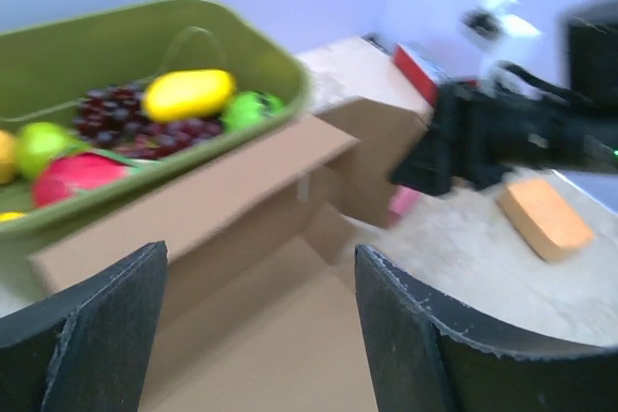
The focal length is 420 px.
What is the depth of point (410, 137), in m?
0.420
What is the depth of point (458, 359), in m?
0.065
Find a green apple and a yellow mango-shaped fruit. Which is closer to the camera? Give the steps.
Green apple: pixel (42, 141), depth: about 45.4 cm
Yellow mango-shaped fruit: pixel (194, 93), depth: about 50.3 cm
Depths: 45.4 < 50.3
Closer: green apple
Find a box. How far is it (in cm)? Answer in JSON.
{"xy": [258, 355], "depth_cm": 41.5}
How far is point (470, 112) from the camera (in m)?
0.333
